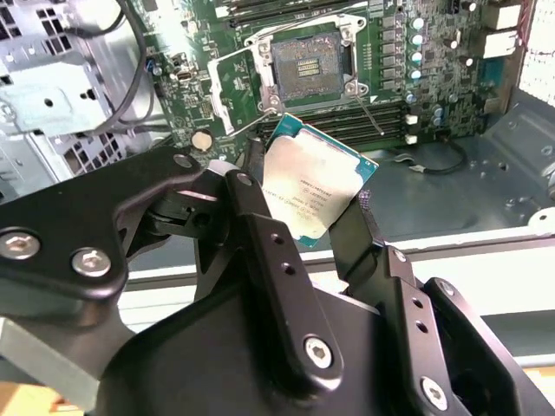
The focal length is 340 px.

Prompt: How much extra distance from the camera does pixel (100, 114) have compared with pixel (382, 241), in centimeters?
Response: roughly 12.0 centimetres

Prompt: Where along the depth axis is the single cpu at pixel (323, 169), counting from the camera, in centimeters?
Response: roughly 14.1 centimetres

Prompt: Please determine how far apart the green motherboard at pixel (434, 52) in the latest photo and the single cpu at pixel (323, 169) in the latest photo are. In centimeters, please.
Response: roughly 22.4 centimetres

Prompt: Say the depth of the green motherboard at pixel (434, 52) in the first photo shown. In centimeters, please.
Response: roughly 29.3 centimetres

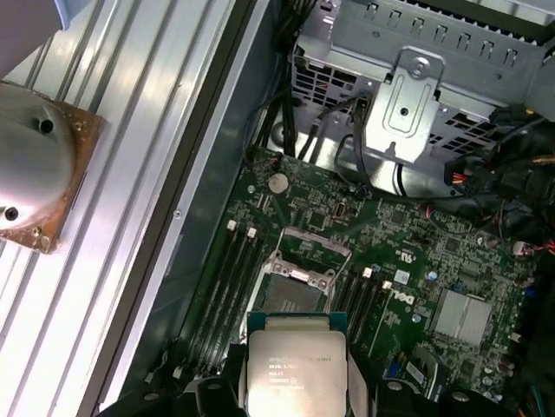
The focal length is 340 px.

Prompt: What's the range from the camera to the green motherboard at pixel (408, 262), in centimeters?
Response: roughly 33.5 centimetres

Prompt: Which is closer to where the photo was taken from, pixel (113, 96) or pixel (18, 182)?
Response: pixel (18, 182)

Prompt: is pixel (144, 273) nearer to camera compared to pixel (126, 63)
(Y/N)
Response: Y

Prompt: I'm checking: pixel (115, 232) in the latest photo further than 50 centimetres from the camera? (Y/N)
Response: N

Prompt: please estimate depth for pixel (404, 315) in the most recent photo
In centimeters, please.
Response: roughly 33.2 centimetres

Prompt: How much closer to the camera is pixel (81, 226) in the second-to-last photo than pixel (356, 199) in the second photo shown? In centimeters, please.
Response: 27.4 centimetres

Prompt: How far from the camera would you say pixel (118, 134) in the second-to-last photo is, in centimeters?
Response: roughly 36.0 centimetres

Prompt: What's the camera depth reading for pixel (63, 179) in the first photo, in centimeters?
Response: roughly 28.3 centimetres

